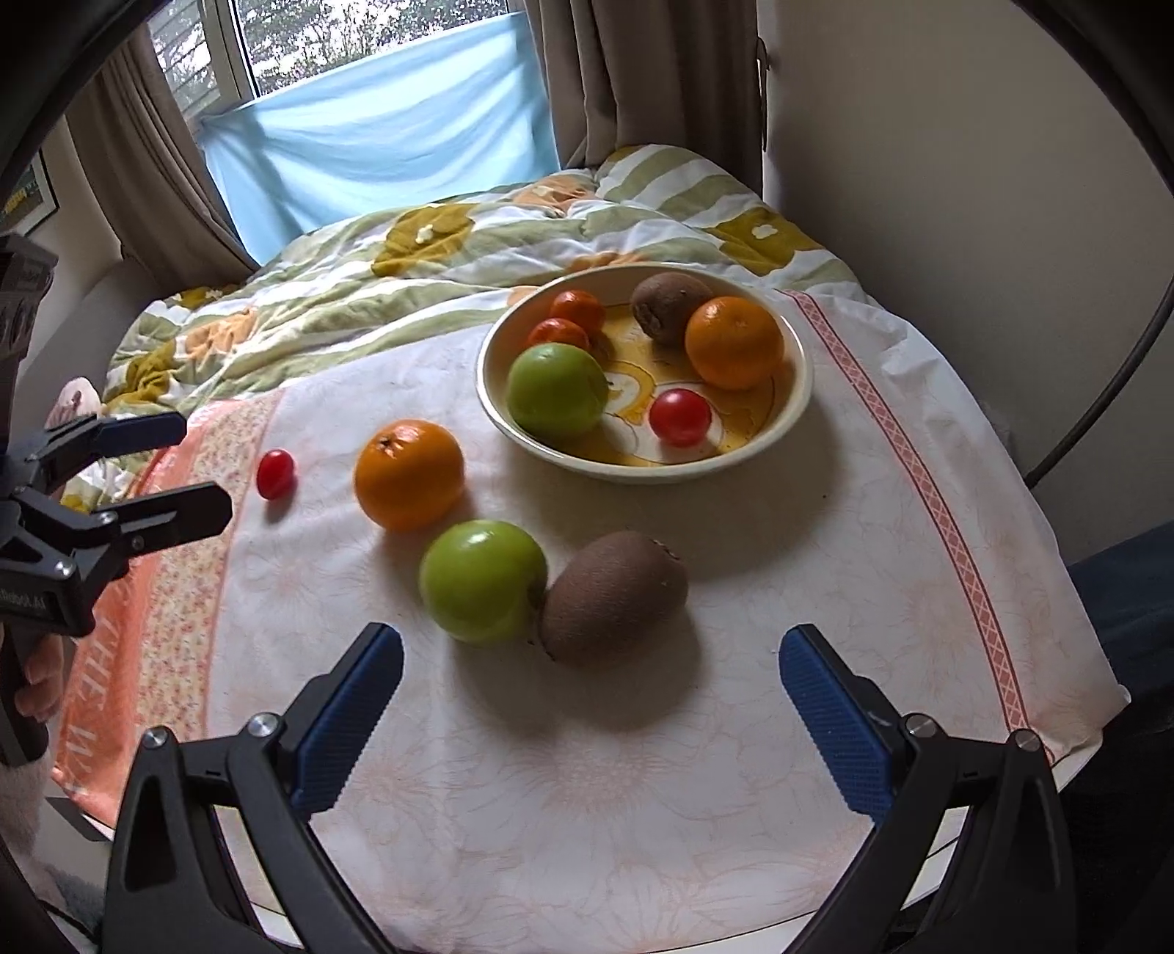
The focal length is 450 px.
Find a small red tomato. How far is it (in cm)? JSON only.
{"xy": [679, 415], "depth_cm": 22.1}
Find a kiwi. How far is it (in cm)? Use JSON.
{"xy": [625, 581], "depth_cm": 17.0}
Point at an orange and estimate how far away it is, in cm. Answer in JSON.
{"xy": [409, 472], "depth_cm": 20.2}
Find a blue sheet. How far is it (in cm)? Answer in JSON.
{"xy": [450, 144], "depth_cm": 103.0}
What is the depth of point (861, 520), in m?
0.209
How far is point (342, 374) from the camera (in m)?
0.330
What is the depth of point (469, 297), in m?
0.659
